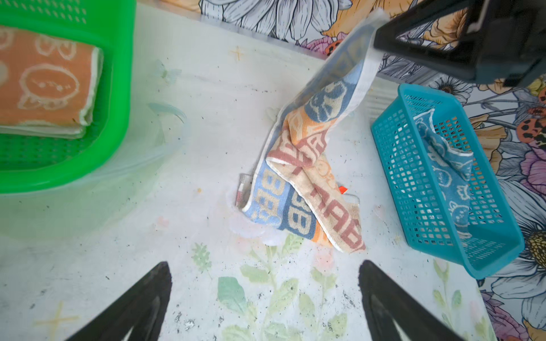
Prompt: distance left right from fingers to the green basket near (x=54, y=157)? Round it.
Response: Left 24 cm

Prompt: distance left right from fingers to the orange rabbit-print terry towel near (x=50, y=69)? Round it.
Response: Left 25 cm

Prompt: Which direction, up or down in its own view, must the hand go to point right at the orange rabbit-print terry towel?
Response: Up

Prompt: Project the fingertip-to-orange rabbit-print terry towel vector onto the approach axis: how long is it? Round it.
Response: 19 cm

Prompt: Looking at this photo, what's the depth of the green basket? Round it.
Response: 22 cm

